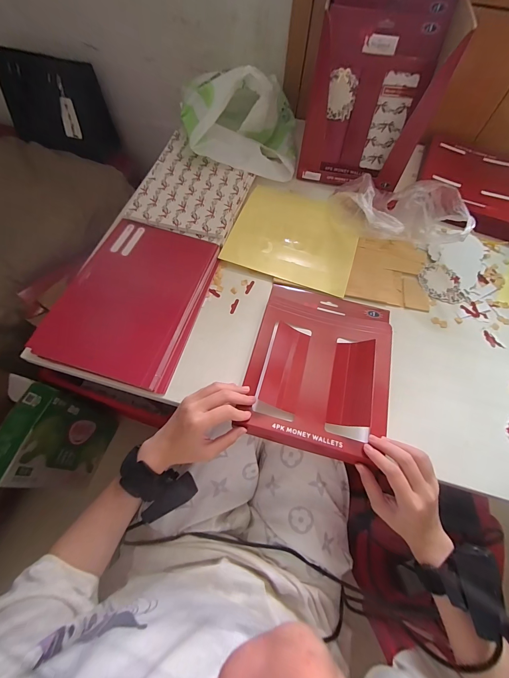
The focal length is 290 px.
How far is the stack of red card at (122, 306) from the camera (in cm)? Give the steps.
Opposite edges: (155, 227), (94, 375)
True size ≈ 24.6 cm
Size in the image = √((155 − 94)² + (375 − 227)²) = 160 px
Depth = focal length × true size ÷ size in the image = 290 × 24.6 ÷ 160 = 44.6 cm
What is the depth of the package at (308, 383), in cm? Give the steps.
Opposite edges: (342, 299), (304, 450)
True size ≈ 22.3 cm
Size in the image = √((342 − 304)² + (450 − 299)²) = 156 px
Depth = focal length × true size ÷ size in the image = 290 × 22.3 ÷ 156 = 41.5 cm
